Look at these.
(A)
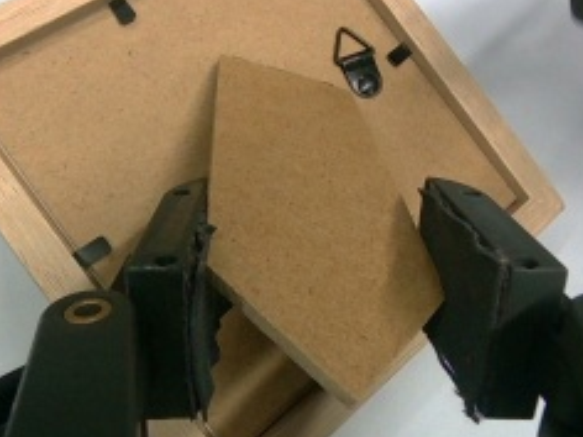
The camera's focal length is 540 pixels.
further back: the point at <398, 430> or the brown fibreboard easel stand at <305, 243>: point at <398, 430>
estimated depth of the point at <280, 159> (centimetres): 9.2
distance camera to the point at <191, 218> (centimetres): 7.6
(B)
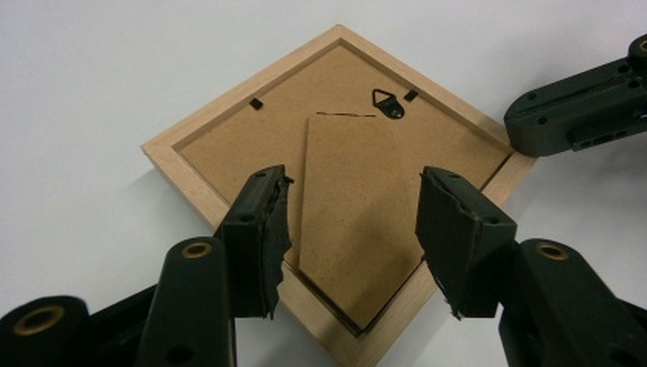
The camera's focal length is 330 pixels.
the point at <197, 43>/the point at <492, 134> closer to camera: point at <492, 134>
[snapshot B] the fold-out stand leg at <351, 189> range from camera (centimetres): 12.5
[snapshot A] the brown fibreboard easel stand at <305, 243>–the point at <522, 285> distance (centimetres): 3.0
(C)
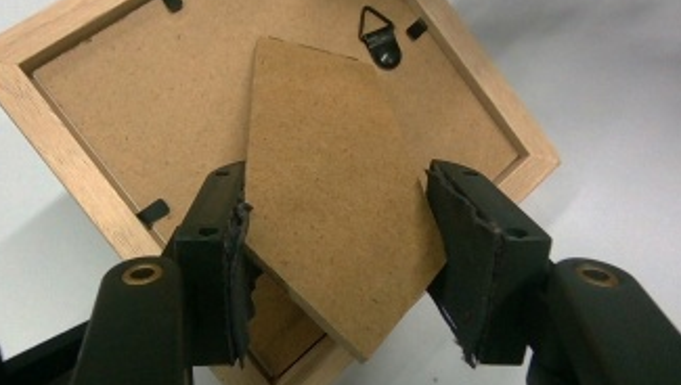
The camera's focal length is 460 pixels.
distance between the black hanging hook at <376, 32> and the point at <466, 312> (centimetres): 8.1
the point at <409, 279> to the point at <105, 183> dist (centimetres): 6.6
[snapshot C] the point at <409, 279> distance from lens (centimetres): 7.9
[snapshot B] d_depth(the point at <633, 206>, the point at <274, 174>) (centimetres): 7.5
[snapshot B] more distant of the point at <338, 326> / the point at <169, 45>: point at <169, 45>
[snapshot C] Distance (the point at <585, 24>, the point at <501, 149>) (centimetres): 11.7
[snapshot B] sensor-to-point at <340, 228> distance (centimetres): 11.6
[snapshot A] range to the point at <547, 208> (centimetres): 13.5
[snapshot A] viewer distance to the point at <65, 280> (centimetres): 9.6
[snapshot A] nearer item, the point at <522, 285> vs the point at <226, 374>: point at <522, 285>
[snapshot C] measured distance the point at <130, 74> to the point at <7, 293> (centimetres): 11.8
